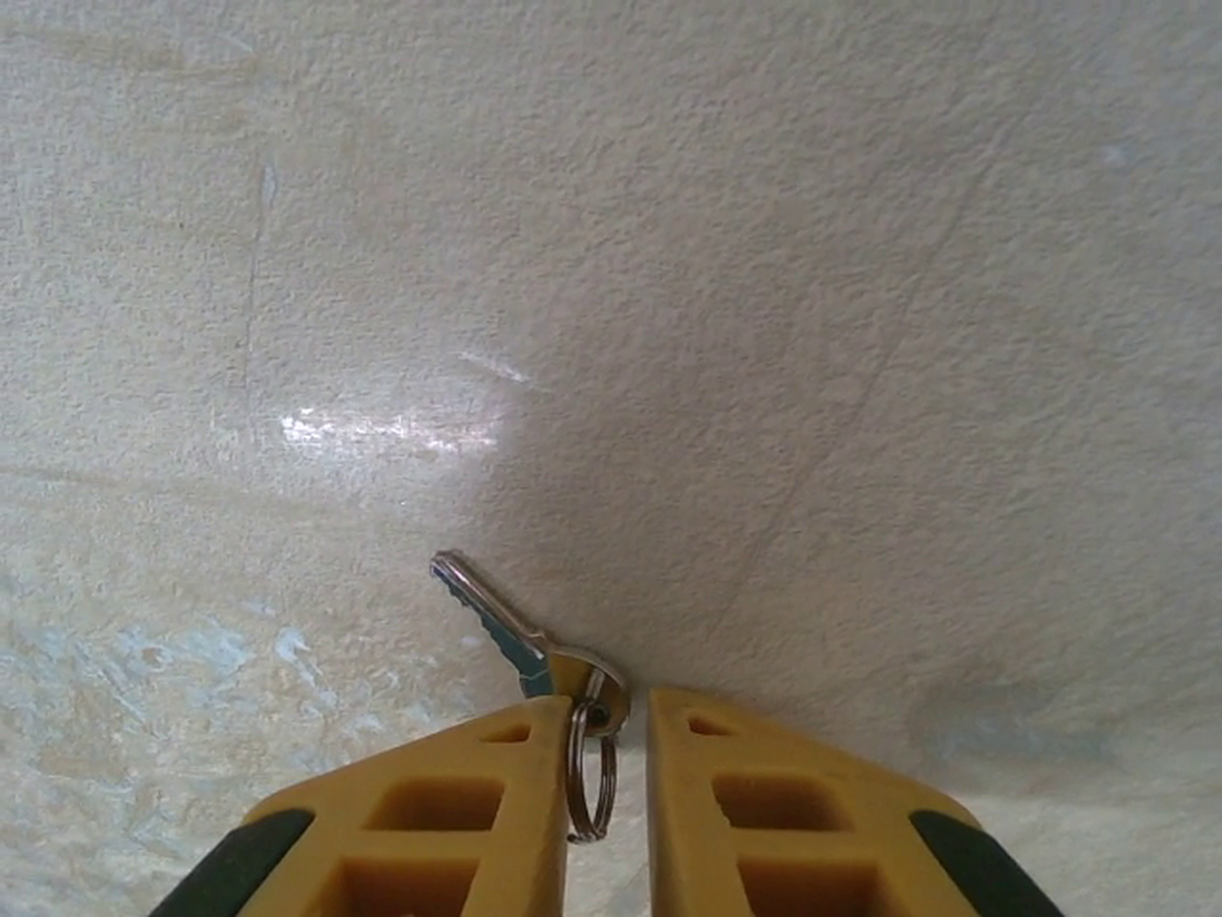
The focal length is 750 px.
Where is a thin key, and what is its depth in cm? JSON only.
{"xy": [524, 644], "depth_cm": 8.9}
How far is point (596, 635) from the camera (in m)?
0.09
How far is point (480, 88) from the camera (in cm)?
6.3
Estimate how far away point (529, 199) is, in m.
0.07
